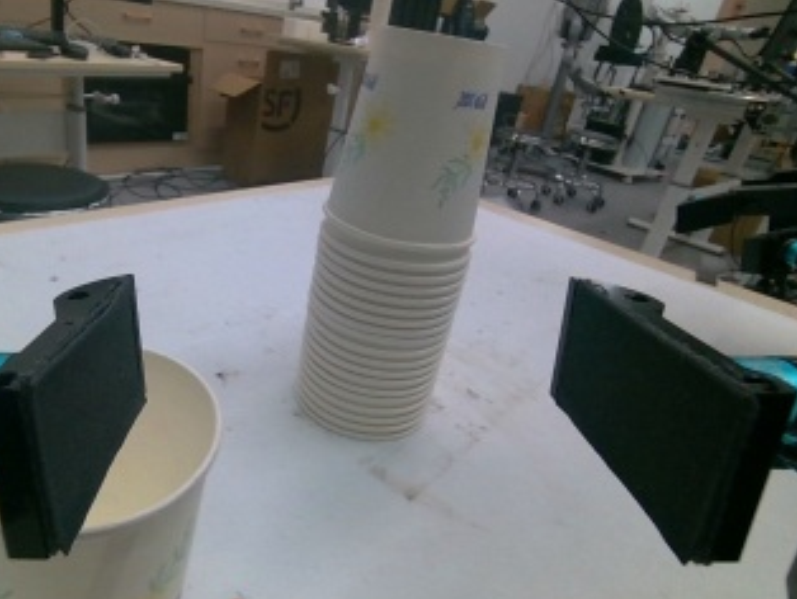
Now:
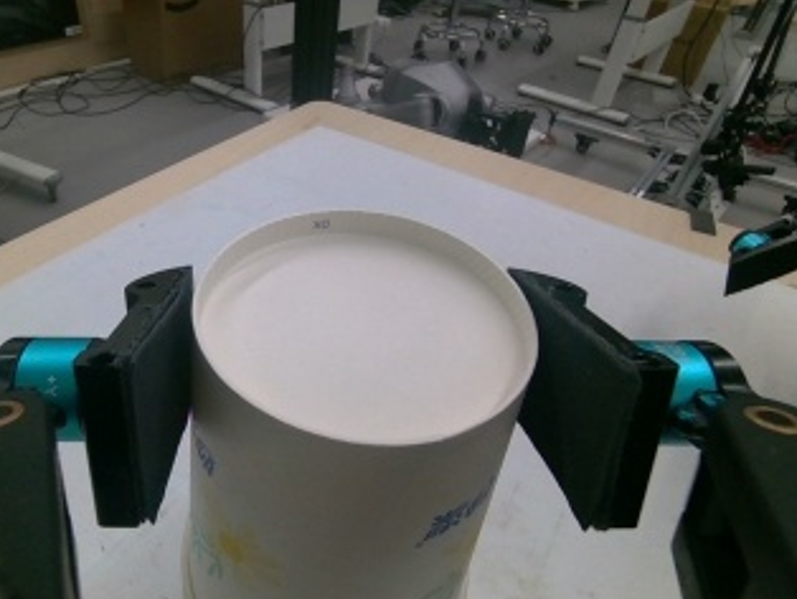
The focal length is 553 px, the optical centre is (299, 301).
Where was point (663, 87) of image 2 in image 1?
[712, 254]
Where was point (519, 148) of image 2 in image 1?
hidden
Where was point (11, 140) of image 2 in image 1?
hidden
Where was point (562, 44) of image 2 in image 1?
[614, 207]
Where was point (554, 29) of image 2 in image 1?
[607, 194]
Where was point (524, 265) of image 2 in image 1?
[545, 264]
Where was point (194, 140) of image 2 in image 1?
hidden
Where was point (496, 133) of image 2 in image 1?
hidden
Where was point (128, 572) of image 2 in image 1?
[238, 337]
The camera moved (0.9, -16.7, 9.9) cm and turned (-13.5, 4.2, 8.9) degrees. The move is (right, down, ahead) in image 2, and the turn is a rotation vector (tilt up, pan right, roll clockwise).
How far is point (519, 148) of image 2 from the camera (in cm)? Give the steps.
Match in image 1: hidden, so can't triangulate
Depth ≈ 183.9 cm
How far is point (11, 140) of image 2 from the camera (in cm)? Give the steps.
Match in image 1: hidden, so can't triangulate
Depth ≈ 196.5 cm
